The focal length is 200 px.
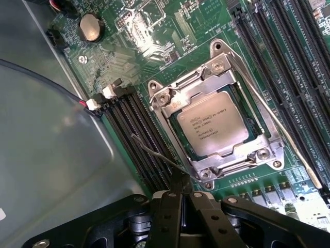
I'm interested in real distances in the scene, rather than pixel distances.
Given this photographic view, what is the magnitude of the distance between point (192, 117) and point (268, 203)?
0.296 ft

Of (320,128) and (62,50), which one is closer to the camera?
(320,128)

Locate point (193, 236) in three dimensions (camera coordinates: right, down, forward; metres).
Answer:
(0.011, 0.044, 0.081)

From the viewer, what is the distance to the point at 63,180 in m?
0.140

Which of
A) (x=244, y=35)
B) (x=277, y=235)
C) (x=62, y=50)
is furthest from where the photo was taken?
(x=62, y=50)

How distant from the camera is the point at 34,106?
144 mm

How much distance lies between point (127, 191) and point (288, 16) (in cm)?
18.0

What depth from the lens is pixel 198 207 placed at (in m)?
0.097

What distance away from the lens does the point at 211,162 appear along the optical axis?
0.159m

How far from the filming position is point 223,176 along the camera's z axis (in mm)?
160

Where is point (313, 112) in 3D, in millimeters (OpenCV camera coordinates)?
(95, -9, 129)

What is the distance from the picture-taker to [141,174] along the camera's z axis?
0.191 meters

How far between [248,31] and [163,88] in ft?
0.225

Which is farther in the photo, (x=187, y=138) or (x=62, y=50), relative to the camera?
(x=62, y=50)

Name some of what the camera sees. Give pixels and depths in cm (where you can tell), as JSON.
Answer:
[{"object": "coin battery", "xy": [90, 26], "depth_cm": 16.4}, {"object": "thin wire lever", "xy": [155, 153]}, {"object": "cpu", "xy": [217, 126], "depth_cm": 14.8}]

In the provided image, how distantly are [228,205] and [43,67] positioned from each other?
0.171 meters

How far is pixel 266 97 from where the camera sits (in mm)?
137

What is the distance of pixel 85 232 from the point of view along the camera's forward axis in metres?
0.078
